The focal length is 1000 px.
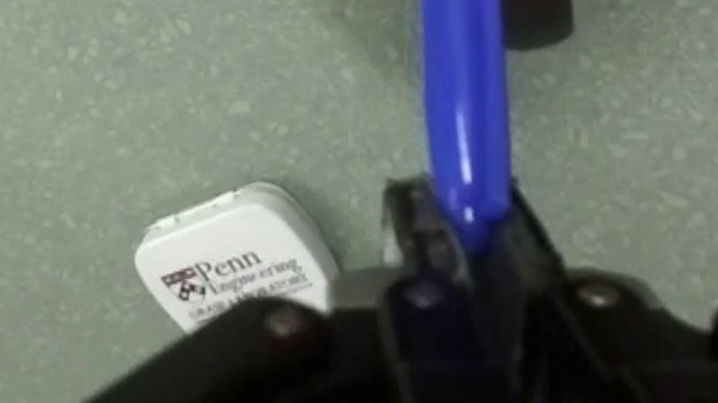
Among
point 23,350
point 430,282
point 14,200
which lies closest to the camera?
point 430,282

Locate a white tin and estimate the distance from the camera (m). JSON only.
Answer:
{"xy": [240, 261], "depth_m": 0.323}

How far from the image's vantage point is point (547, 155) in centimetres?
30.0

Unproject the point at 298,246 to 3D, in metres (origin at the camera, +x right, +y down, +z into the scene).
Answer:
(-0.019, 0.014, 0.317)

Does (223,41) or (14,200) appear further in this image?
(14,200)

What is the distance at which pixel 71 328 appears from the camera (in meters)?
0.377

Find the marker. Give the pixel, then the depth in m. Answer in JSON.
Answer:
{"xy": [458, 29], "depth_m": 0.163}

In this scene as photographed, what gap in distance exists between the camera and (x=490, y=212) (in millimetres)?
158

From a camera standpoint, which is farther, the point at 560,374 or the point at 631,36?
the point at 631,36

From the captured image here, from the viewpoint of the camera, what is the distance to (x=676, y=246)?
31.5 centimetres

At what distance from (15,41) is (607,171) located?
18.3cm

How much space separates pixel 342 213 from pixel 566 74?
0.278 ft

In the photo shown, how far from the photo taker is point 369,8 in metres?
0.279

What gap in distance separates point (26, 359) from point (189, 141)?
136 mm

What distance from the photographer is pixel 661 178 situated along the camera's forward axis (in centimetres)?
30.1

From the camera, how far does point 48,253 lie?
0.354 meters

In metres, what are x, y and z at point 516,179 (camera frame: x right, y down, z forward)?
(0.047, -0.007, 0.307)

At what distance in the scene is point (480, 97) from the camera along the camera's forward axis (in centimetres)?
16.1
